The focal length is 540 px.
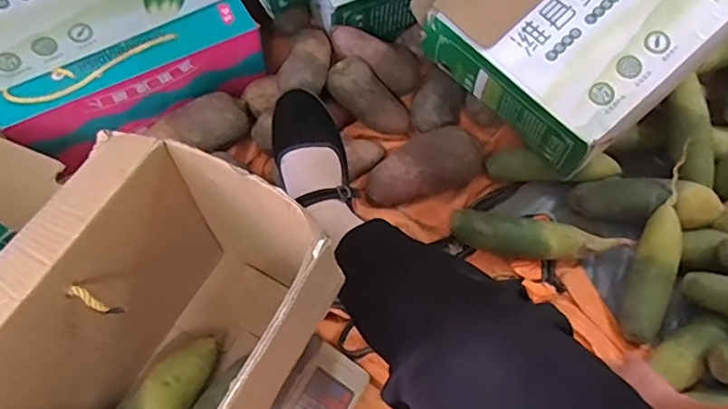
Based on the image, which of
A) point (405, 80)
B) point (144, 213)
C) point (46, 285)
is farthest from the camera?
point (405, 80)

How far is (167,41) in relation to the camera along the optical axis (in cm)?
69.9

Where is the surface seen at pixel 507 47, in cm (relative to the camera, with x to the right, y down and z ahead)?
(17.1, -18.7, 64.5)

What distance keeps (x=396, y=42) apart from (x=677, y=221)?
47.7cm

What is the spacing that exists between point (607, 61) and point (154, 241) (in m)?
0.524

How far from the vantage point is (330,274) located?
406 mm

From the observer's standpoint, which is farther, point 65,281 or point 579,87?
point 579,87

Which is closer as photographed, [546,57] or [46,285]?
[46,285]

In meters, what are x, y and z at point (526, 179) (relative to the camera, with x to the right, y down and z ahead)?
(0.233, -0.036, 0.776)

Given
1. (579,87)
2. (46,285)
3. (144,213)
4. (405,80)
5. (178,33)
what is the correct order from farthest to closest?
(405,80) > (178,33) > (579,87) > (144,213) > (46,285)

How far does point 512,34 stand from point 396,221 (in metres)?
0.284

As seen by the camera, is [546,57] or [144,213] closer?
[144,213]

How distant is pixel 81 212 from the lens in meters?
0.363

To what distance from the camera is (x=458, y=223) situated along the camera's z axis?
72.2 centimetres

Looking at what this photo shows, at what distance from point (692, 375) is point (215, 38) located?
734mm

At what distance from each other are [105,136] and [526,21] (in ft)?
1.594

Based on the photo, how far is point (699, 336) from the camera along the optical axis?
2.216ft

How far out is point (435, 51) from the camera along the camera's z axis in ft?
2.375

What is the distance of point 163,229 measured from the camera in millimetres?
451

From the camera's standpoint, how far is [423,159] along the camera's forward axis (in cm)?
73.7

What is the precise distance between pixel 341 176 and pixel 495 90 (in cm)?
22.1

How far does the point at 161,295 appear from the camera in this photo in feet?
1.680

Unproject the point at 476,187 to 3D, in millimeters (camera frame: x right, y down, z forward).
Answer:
(163, -24, 785)
